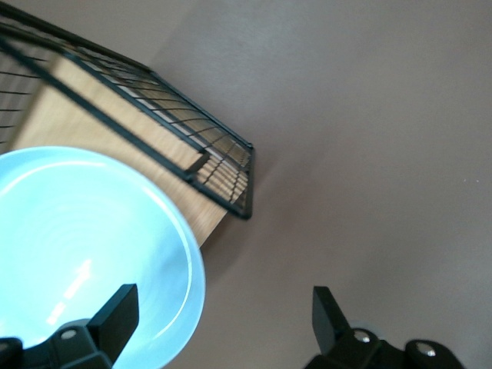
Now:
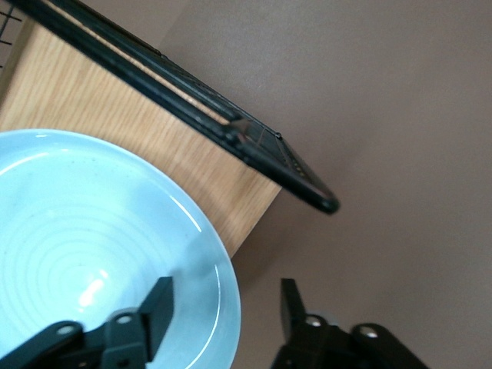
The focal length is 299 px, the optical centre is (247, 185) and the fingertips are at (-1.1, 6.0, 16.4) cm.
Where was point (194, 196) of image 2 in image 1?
[174, 198]
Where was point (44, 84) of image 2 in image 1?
[61, 109]
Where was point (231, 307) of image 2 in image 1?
[197, 287]
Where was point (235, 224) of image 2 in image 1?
[204, 220]
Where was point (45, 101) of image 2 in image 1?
[62, 122]
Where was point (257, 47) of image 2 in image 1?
[235, 69]
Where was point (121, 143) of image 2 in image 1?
[119, 156]
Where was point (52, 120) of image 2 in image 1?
[67, 136]
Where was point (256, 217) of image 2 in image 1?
[219, 217]
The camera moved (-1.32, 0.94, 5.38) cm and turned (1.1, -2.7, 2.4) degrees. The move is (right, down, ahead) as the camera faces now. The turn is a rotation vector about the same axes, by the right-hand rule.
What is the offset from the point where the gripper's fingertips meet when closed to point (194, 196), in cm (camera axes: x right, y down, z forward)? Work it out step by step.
In image 1: (174, 198)
Lens distortion: small
With the camera's turn undone = (174, 198) rotated by (-1.1, 2.7, -2.4) degrees = (189, 206)
Parallax in y = 206 - 196 = 10 px
Pixels from centre = 206 - 185 = 21 px
Depth = (focal length * move down - pixels from centre * move ahead) / parallax = (299 * 0.94 - 21 * 5.38) / 10 = (281.06 - 112.98) / 10 = 168.08 / 10 = 16.8 cm
Right of the camera = (x - centre x) * depth / focal length = (194 - 247) * 16.8 / 299 = -3.0 cm
Down from the camera = (y - centre y) * depth / focal length = (196 - 185) * 16.8 / 299 = 0.6 cm
Offset = (right, down, depth) - fingertips = (-3.0, 0.6, 16.8) - (-1.1, 6.0, 16.4) = (-1.9, -5.4, 0.4) cm
Would the fingertips close on that exact spot? no
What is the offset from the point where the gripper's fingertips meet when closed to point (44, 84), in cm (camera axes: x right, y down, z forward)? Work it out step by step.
In image 1: (61, 109)
Lens distortion: small
With the camera's turn undone = (61, 109) rotated by (-1.1, 2.7, -2.4) degrees = (78, 124)
Parallax in y = 124 - 84 = 40 px
Pixels from centre = 124 - 185 = -61 px
Depth = (focal length * move down - pixels from centre * move ahead) / parallax = (299 * 0.94 - (-61) * 5.38) / 40 = (281.06 - (-328.18)) / 40 = 609.24 / 40 = 15.2 cm
Right of the camera: about -10.5 cm
Down from the camera: about -5.2 cm
Offset = (right, down, depth) - fingertips = (-10.5, -5.2, 15.2) - (-1.1, 6.0, 16.4) = (-9.4, -11.2, -1.2) cm
Would the fingertips close on that exact spot? no
